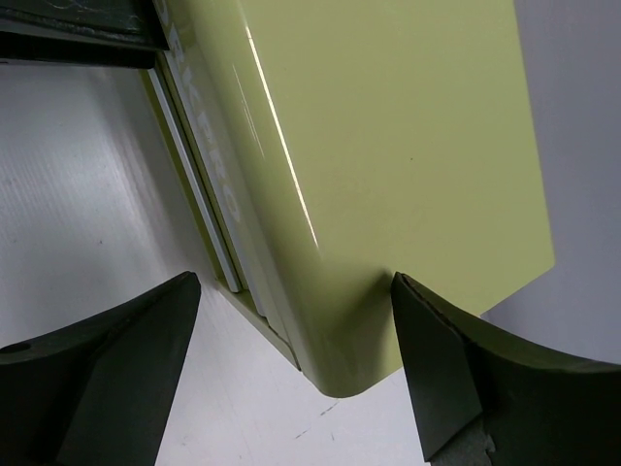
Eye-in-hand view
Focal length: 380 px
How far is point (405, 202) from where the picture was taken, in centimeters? 15.1 cm.
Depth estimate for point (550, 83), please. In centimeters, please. 32.4 cm.
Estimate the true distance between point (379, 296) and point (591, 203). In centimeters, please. 29.1 cm.
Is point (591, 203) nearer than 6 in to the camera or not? No.
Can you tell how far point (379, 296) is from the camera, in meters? 0.150 m.
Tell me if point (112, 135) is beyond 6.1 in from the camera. Yes.
